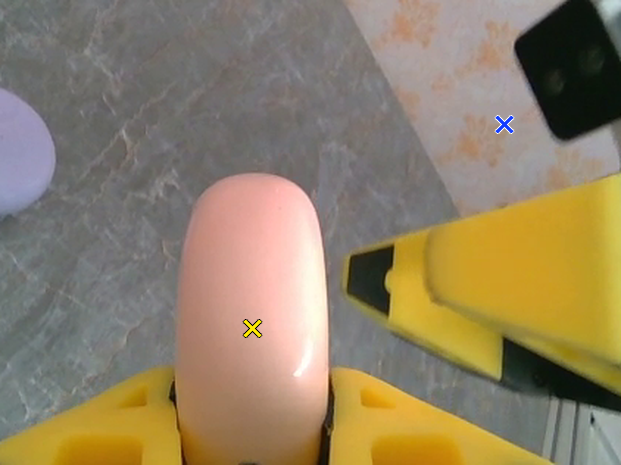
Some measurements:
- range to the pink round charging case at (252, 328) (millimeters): 69
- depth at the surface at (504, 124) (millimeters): 601
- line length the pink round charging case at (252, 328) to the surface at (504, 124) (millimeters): 582
